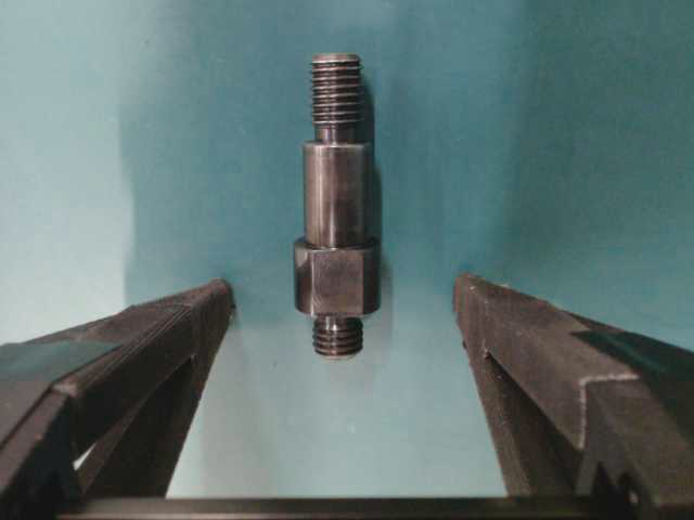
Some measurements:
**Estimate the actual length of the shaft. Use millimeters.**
66

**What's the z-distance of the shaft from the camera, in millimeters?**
150

